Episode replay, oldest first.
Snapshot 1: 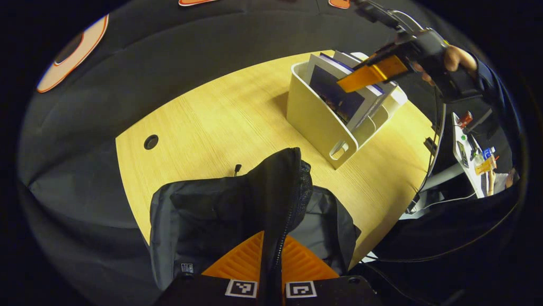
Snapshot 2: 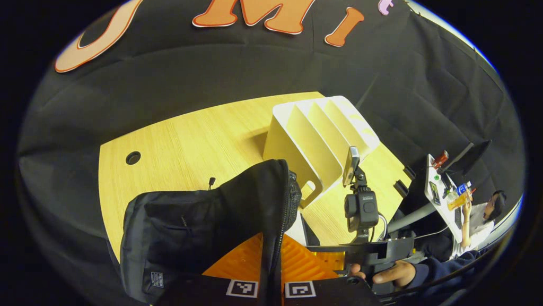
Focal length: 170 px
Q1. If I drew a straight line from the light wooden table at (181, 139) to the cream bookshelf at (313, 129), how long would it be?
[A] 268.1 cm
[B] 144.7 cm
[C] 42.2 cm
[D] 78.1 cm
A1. [C] 42.2 cm

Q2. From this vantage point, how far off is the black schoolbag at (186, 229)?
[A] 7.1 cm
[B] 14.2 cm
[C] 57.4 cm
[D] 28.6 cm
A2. [D] 28.6 cm

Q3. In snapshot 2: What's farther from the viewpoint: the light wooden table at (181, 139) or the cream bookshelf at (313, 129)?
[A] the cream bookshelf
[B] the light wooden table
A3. [B] the light wooden table

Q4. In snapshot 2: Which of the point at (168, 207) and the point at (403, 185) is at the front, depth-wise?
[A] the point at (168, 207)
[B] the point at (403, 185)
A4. [A] the point at (168, 207)

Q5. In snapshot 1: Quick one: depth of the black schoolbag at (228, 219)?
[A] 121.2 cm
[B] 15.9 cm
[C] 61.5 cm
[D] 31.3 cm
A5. [D] 31.3 cm

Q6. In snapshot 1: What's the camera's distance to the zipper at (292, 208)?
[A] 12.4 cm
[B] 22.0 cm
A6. [A] 12.4 cm

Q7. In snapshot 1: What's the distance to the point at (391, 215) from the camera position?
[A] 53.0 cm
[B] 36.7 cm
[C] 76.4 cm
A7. [B] 36.7 cm

